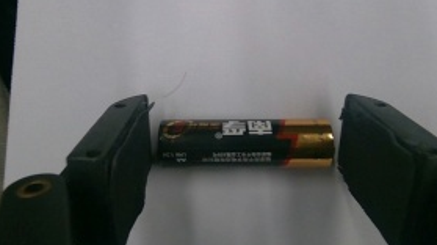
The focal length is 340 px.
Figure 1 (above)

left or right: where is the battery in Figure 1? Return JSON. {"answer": "right"}
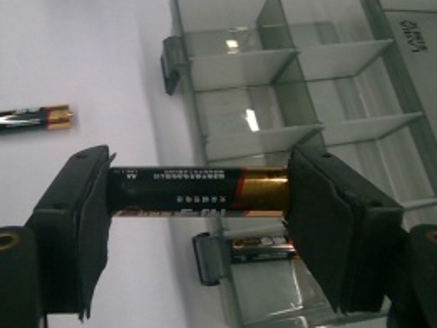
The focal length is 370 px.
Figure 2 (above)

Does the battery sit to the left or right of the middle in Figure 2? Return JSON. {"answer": "left"}
